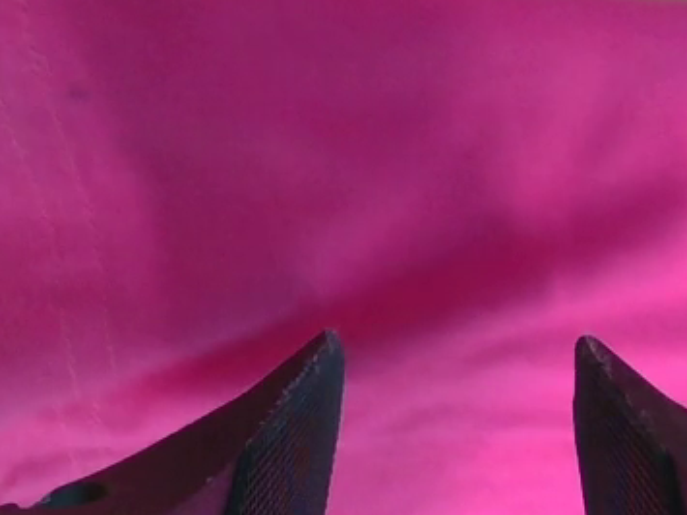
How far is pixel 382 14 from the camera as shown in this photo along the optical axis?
12.7 cm

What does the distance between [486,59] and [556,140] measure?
0.97 inches

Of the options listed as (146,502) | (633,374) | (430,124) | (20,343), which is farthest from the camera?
(20,343)

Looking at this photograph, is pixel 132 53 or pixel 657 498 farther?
pixel 132 53

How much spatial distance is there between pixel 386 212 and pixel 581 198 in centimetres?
4.2

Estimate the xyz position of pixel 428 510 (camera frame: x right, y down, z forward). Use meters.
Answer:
(0.025, 0.074, 0.220)

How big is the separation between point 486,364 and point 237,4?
103 mm

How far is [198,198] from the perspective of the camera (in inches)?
5.77

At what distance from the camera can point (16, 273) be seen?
151 millimetres

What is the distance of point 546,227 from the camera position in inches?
6.29

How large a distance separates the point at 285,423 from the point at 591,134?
0.086 m

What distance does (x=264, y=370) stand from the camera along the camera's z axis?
0.174m

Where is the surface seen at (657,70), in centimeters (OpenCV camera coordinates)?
(6.1, -3.7, 13.9)

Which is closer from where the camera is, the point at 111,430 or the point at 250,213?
the point at 250,213

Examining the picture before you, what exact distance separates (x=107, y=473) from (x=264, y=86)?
71 mm

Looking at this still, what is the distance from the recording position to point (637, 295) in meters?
0.175

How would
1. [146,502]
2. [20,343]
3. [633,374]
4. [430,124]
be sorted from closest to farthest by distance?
[146,502] → [633,374] → [430,124] → [20,343]

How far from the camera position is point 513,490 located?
8.69 inches

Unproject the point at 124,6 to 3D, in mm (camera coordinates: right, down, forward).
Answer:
(-33, -39, 123)

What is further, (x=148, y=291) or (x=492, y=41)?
(x=148, y=291)

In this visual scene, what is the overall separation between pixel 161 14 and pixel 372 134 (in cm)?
4.1

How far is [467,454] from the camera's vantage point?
0.207 metres

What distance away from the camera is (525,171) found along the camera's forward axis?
0.494 ft
